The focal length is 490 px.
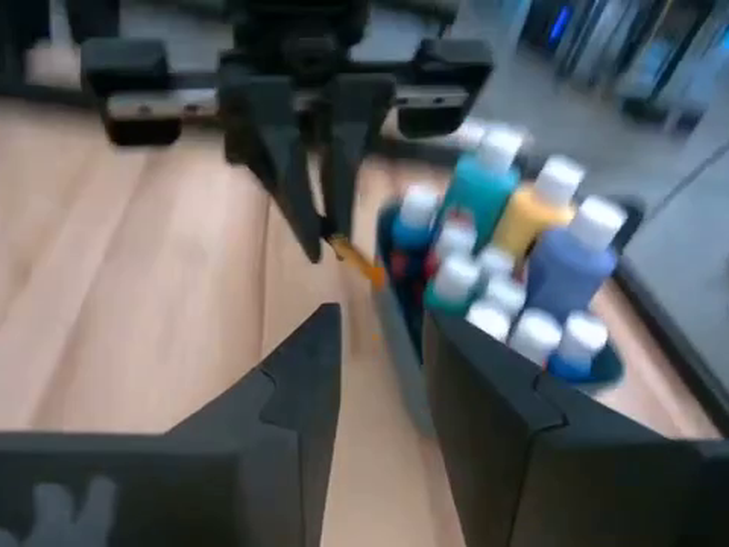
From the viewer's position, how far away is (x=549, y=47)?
4.744 m

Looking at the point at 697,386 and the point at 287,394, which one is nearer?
the point at 287,394

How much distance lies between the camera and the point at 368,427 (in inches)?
13.69

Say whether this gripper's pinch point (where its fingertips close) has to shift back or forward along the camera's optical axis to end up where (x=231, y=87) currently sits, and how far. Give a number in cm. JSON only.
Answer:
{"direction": "forward", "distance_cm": 9.2}

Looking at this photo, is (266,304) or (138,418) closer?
(138,418)

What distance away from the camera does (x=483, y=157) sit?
1.216 feet

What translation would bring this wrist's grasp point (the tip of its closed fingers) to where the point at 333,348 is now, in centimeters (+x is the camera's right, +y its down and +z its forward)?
(-1.2, -0.6, -2.2)

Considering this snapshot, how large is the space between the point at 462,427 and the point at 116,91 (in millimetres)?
205

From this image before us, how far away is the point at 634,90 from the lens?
4054mm

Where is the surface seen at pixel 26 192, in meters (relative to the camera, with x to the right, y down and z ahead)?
(-0.319, -0.077, 0.448)

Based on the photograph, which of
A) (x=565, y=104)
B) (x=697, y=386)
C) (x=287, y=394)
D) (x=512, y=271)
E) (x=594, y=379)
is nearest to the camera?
(x=287, y=394)

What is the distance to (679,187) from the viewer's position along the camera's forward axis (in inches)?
125.06

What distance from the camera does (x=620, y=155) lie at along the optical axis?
11.069ft

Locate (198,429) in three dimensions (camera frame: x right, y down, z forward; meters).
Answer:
(-0.020, 0.019, 0.059)

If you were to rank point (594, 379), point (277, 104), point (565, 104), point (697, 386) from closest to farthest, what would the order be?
1. point (277, 104)
2. point (594, 379)
3. point (697, 386)
4. point (565, 104)

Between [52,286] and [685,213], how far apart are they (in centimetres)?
330.3

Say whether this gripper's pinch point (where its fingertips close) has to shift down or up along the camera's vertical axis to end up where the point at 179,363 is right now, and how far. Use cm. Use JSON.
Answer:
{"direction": "down", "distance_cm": 4.6}

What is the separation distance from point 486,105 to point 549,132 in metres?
0.480

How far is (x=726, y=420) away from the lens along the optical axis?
422mm

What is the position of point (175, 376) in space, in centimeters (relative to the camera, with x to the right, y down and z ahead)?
(-13.4, 7.2, 34.0)

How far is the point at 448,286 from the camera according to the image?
1.122ft

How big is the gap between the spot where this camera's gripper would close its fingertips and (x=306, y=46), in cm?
16.4

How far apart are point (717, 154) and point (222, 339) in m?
4.604

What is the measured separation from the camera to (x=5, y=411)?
0.292m

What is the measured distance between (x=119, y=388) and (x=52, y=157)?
31.0cm

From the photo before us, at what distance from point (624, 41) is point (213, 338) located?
487.4cm

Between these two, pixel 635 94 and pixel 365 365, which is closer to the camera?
pixel 365 365
